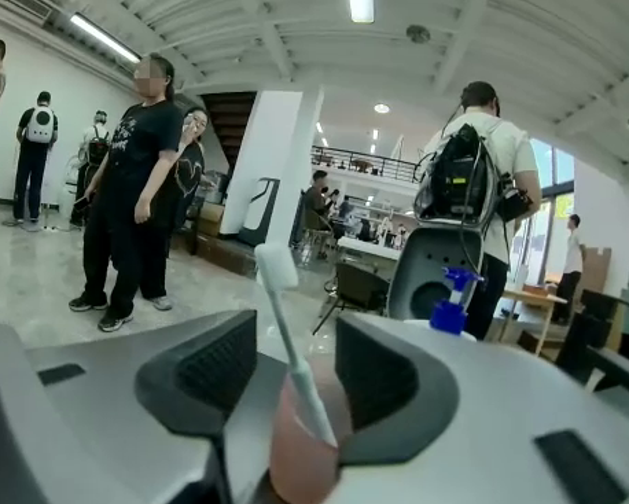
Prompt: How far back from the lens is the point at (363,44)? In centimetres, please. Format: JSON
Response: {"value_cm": 134.7}

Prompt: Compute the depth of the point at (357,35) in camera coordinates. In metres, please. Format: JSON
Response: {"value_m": 1.239}

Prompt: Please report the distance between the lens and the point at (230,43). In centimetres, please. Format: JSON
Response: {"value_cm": 146.8}

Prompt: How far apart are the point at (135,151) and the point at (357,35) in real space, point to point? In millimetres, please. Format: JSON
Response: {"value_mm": 2040}

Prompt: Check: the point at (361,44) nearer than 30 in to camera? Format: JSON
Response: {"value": false}

